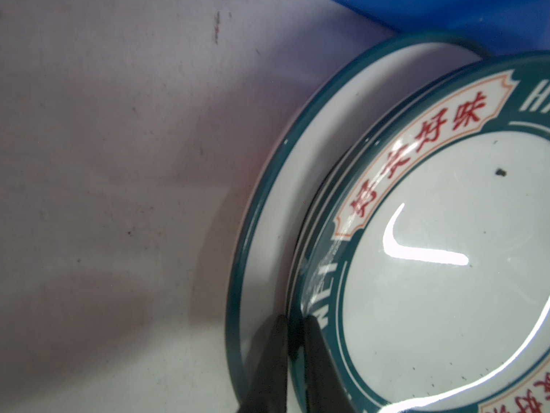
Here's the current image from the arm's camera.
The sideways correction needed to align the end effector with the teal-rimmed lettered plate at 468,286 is 9 cm to the right.
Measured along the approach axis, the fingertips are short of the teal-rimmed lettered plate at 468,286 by 3 cm.
